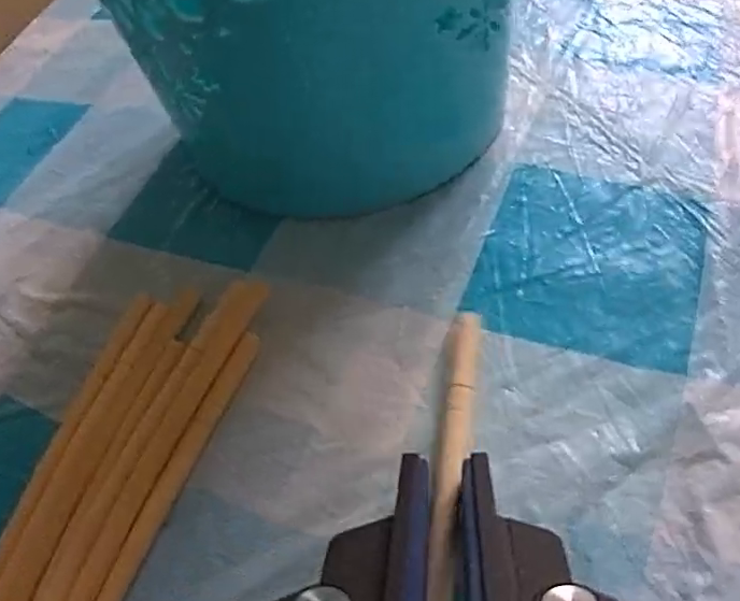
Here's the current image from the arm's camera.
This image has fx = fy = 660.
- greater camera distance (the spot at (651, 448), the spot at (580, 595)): the spot at (651, 448)
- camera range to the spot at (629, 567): 11 cm
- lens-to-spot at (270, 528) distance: 13 cm
